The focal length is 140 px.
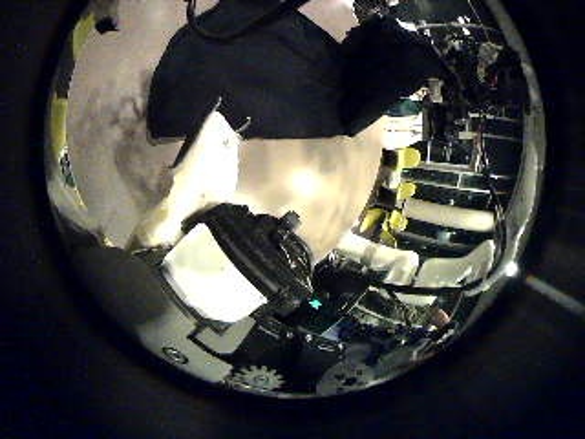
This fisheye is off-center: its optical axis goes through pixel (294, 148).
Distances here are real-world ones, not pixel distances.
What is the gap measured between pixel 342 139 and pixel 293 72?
19.9cm

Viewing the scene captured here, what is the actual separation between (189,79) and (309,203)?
282 mm

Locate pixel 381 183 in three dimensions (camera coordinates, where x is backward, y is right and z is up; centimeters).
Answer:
(-283.6, 200.9, -83.1)

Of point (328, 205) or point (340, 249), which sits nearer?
point (328, 205)

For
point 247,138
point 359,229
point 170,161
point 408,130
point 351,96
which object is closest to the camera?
point 170,161

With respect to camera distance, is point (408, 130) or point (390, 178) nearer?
point (408, 130)

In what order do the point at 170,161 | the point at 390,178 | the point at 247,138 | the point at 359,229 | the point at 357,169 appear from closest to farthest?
the point at 170,161, the point at 247,138, the point at 357,169, the point at 359,229, the point at 390,178

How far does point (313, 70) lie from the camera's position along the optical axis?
24.1 centimetres

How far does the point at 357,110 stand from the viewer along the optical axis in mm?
271

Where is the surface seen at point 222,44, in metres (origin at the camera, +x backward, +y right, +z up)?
(-0.138, -0.094, 0.134)

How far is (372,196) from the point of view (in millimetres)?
2516

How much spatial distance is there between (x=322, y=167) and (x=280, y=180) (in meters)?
0.10

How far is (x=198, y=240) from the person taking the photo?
0.14m

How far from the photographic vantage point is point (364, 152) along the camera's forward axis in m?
0.42

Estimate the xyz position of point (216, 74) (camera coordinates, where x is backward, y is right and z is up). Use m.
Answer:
(-0.140, -0.094, 0.089)

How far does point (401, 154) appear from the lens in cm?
246.2

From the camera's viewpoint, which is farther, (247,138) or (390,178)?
(390,178)

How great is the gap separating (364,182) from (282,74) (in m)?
0.42

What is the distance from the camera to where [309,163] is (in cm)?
25.9

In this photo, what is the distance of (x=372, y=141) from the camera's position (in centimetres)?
45.7

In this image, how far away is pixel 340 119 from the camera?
0.987ft

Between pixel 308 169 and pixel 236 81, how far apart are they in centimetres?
18.7

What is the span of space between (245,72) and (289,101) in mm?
79
